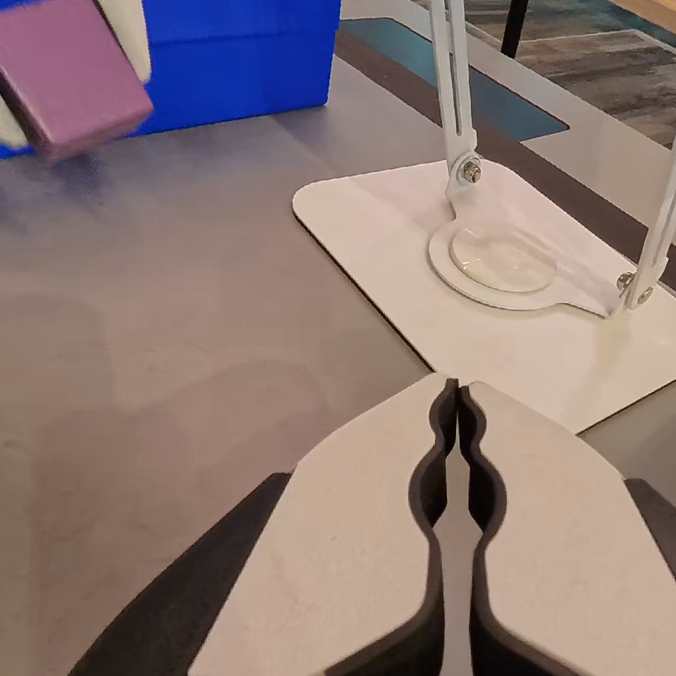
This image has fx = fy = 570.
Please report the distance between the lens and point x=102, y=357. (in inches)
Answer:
10.4 in.
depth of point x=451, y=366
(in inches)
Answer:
10.4 in.
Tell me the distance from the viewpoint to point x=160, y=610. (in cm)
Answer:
7.4 cm.
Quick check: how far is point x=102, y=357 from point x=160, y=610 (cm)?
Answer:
20.4 cm.
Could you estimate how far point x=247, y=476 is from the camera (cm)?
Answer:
22.0 cm.
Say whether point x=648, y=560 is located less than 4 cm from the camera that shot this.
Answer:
No.
